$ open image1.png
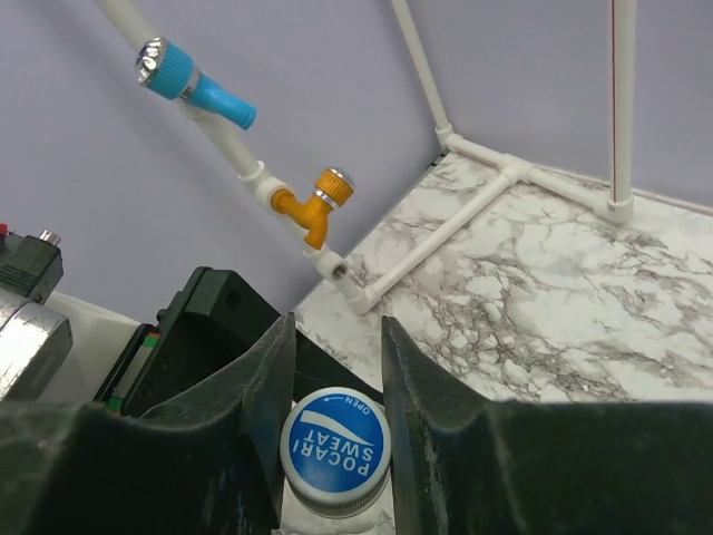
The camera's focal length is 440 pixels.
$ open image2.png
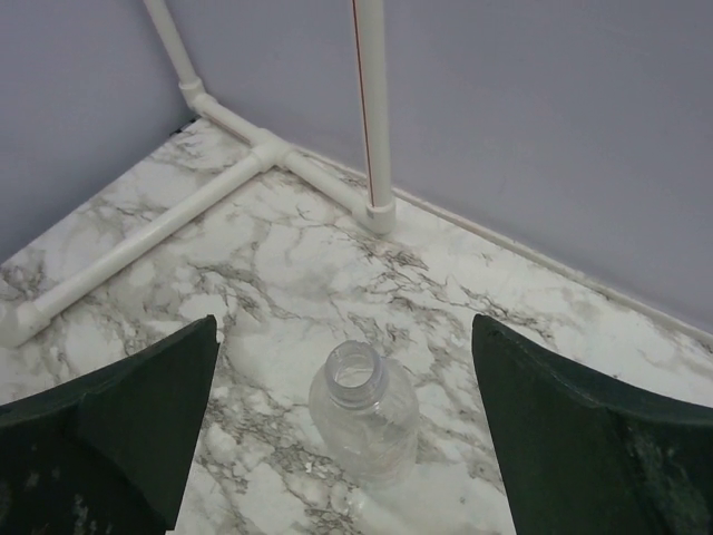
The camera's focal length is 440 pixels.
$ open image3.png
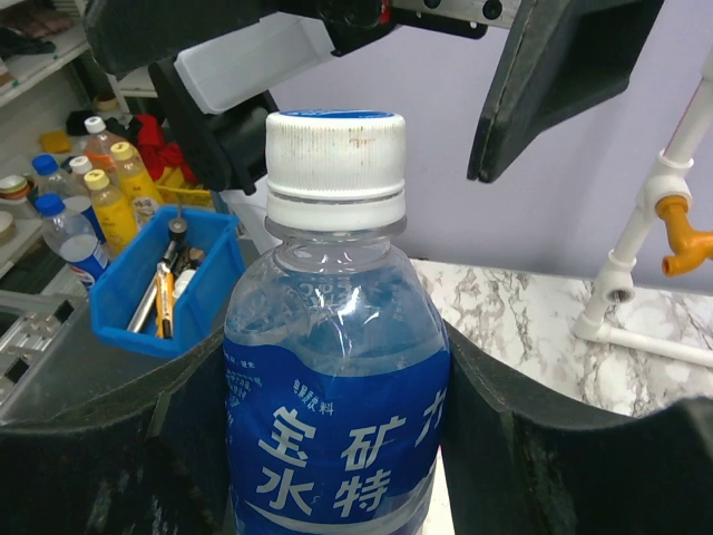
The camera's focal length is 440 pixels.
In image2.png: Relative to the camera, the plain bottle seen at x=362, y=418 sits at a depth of 22.4 centimeters.
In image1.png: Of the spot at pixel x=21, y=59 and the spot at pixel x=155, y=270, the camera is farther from the spot at pixel x=155, y=270.
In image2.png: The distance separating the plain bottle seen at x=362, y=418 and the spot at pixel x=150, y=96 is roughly 60.4 centimeters.
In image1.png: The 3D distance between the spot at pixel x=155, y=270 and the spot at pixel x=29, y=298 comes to 58.7 centimeters.
